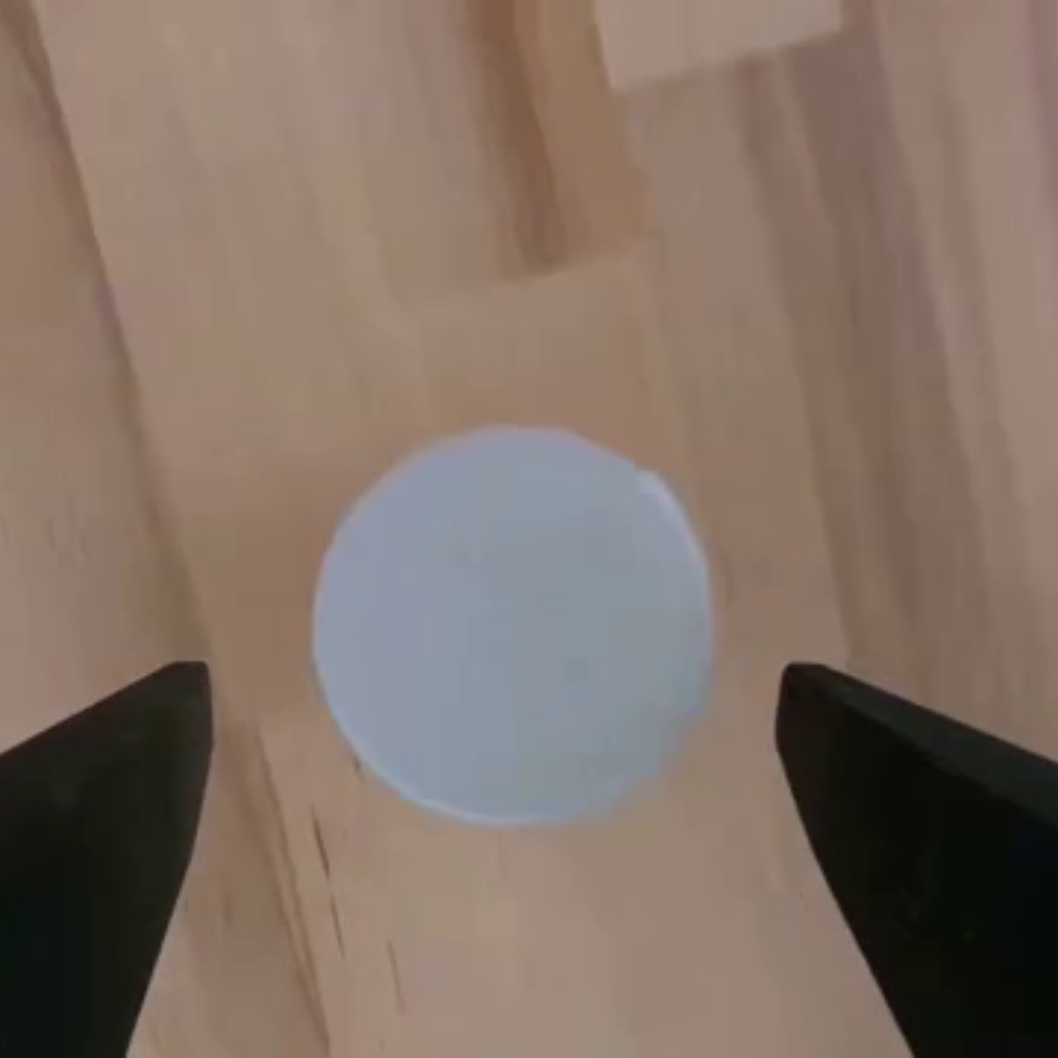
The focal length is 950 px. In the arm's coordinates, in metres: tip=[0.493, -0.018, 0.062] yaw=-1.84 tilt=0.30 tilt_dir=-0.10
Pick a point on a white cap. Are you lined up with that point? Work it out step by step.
White cap: pixel (512, 612)
Where the gripper would land: (509, 697)
Error right in the picture ~ 0.000 m
Error up in the picture ~ 0.010 m
Picture right, in the arm's axes = (cos(yaw), sin(yaw)) = (cos(-1.84), sin(-1.84)) = (-0.266, -0.964)
Picture up, in the arm's axes = (-sin(yaw), cos(yaw)) = (0.964, -0.266)
Move = error right * picture right + error up * picture up = 0.000 * (-0.266, -0.964) + 0.010 * (0.964, -0.266) = (0.010, -0.003) m
Goal = tip + move = (0.493, -0.018) + (0.010, -0.003) = (0.503, -0.021) m
Length of the move = sqrt(0.010**2 + (-0.003)**2) = 0.010 m
Lined up (within 0.02 m)? 0.010 < 0.02, so yes
